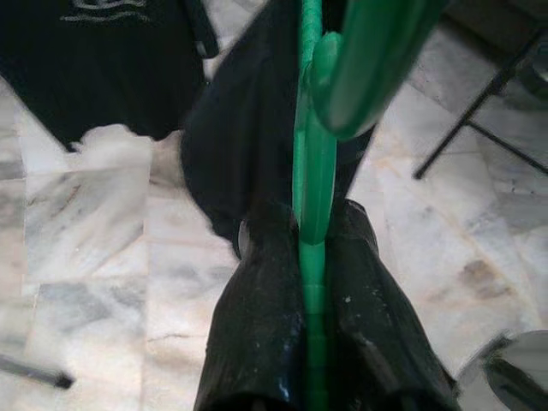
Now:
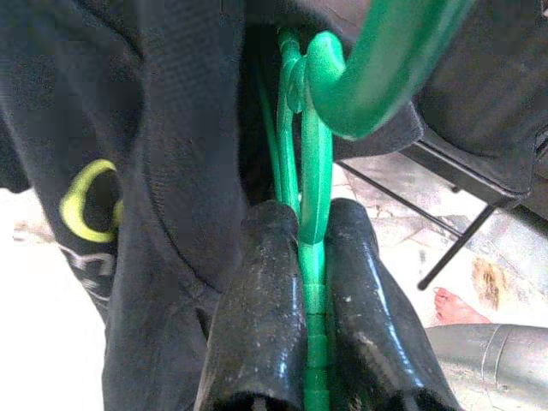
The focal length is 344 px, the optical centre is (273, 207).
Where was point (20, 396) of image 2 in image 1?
[155, 311]
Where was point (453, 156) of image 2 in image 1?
out of view
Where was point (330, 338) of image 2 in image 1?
on the gripper
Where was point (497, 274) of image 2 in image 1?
out of view
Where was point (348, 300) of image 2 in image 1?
on the gripper
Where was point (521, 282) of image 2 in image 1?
out of view
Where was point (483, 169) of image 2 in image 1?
out of view
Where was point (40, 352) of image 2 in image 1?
[169, 279]
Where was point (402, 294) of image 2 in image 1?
on the gripper
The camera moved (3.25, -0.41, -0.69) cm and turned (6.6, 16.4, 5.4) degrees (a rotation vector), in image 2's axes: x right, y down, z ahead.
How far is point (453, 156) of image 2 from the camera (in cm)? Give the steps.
In image 1: out of view, so can't triangulate
Depth by eye ≈ 69.2 cm
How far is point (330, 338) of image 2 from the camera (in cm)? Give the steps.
In image 1: it moves with the camera, so can't triangulate
Depth by eye ≈ 6.3 cm
